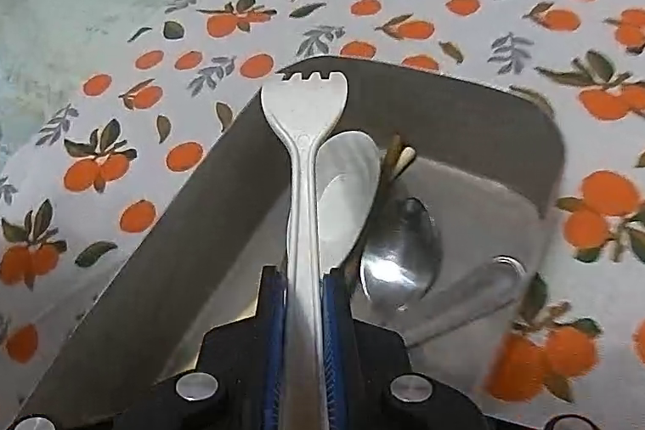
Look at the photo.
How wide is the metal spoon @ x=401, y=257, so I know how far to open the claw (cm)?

3.3

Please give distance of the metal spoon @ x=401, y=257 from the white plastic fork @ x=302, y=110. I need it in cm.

7.2

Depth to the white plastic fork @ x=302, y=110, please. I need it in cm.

15.2

